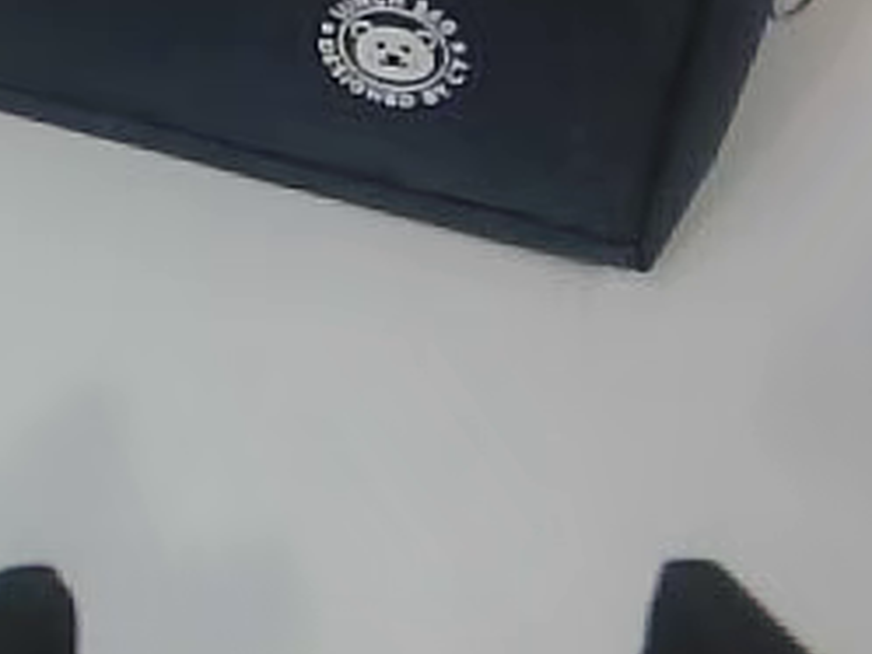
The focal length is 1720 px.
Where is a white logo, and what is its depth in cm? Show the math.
Location: (386, 47)
Opposite edges: (320, 48), (467, 48)
Size in the image = 467 - 320 = 147 px
Actual size ≈ 3.5 cm
Distance = focal length · actual size / size in the image = 1720 · 3.5 / 147 = 41.0 cm
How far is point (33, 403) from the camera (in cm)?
41.0
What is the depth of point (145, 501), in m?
0.393
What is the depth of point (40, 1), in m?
0.422
